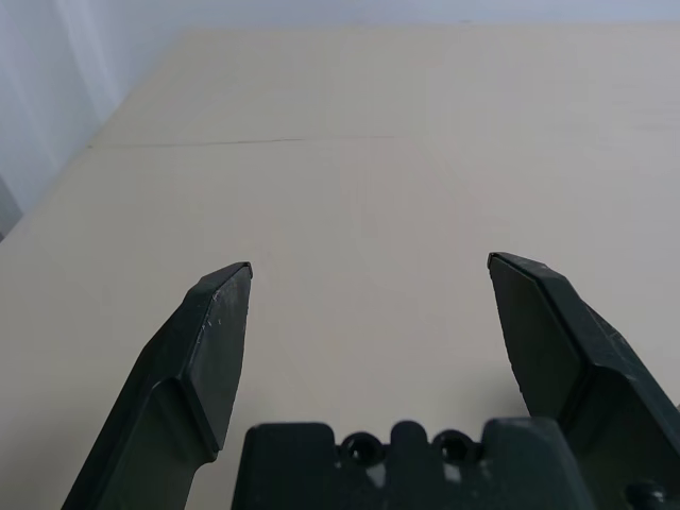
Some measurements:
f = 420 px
i need the depth for the spot at pixel (542, 313)
Answer in mm. about 95 millimeters
How far does the camera sit from the spot at pixel (189, 278) in mm? about 305 millimeters
The spot at pixel (105, 489) and the spot at pixel (125, 472): distance in mm? about 4 millimeters
